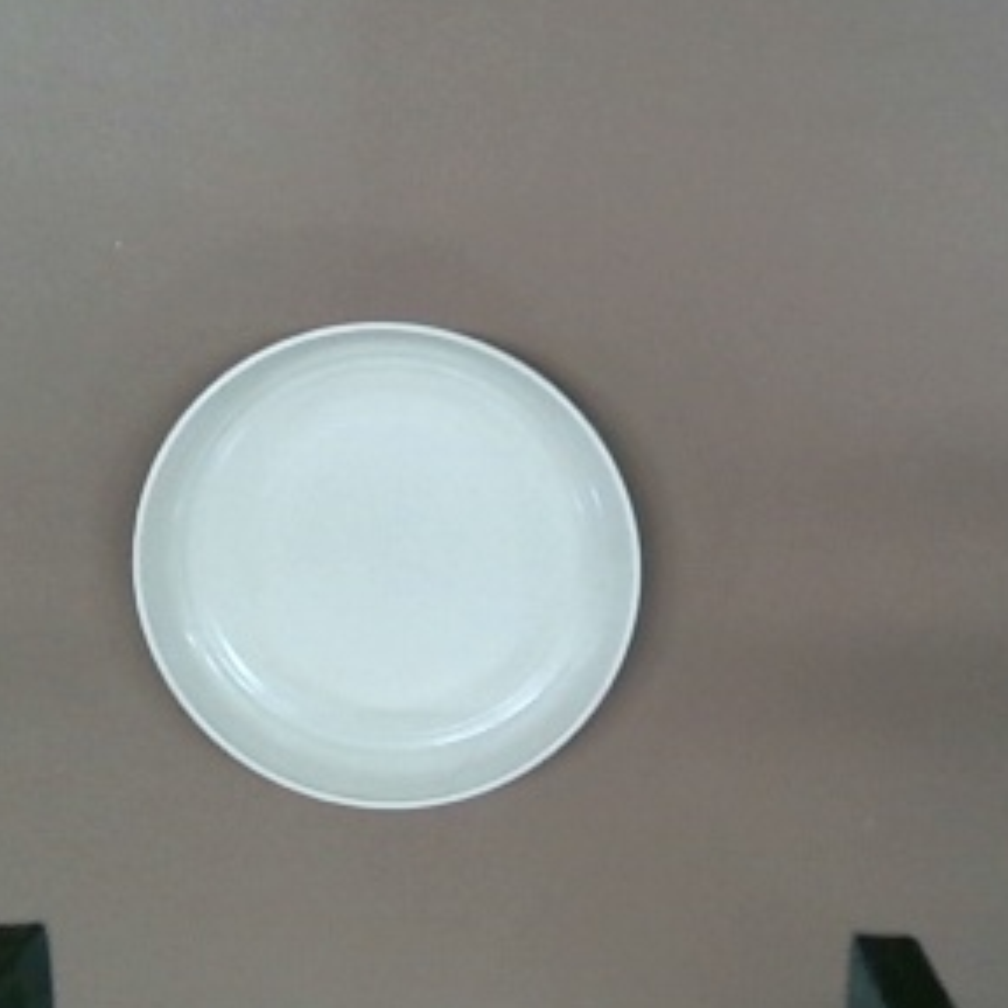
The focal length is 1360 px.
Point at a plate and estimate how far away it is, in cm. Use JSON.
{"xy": [383, 551], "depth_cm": 55.3}
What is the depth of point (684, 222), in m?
0.527
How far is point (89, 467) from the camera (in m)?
0.549
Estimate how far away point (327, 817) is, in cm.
58.3
